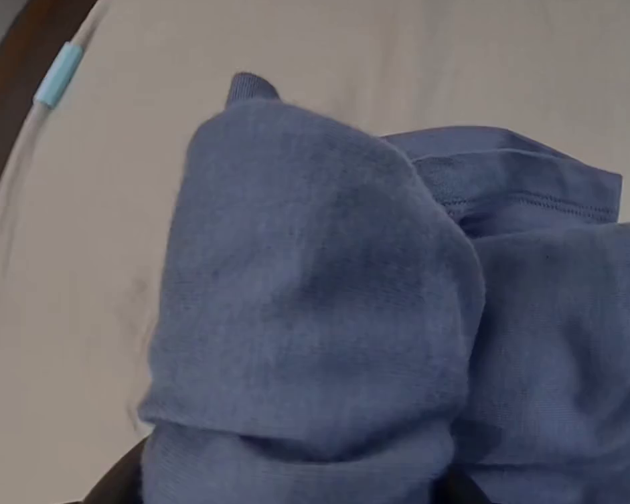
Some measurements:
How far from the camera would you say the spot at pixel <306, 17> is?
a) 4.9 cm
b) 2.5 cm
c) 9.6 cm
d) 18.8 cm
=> d
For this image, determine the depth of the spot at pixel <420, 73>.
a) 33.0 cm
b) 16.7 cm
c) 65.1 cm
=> b
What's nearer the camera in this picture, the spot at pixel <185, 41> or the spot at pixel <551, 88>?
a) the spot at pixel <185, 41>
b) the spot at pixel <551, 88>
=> b
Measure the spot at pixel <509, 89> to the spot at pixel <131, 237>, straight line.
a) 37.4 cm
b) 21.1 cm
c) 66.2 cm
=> b
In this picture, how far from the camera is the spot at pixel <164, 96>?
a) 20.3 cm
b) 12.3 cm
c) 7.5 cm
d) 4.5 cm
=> a
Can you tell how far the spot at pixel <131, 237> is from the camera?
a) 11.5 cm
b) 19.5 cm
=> b
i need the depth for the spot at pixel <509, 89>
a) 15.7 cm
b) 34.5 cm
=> a
